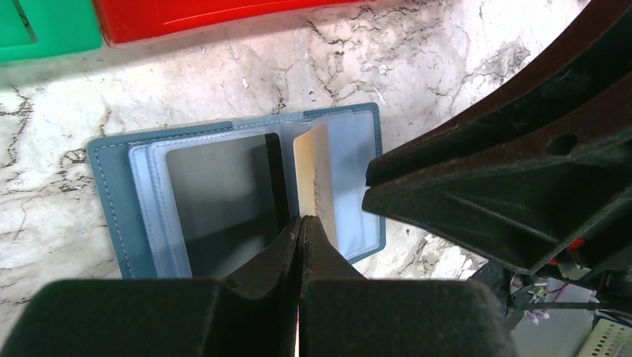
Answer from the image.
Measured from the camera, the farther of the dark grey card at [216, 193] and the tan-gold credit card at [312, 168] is the tan-gold credit card.
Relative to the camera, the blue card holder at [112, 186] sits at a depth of 12.6cm.
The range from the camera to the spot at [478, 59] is 28.0cm.
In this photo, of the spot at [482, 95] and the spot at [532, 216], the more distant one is the spot at [482, 95].
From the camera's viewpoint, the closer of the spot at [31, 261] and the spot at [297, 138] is the spot at [31, 261].
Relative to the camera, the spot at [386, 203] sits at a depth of 14.7cm.
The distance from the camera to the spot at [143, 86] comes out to 13.1cm.
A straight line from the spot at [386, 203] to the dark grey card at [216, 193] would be 7.7cm long.
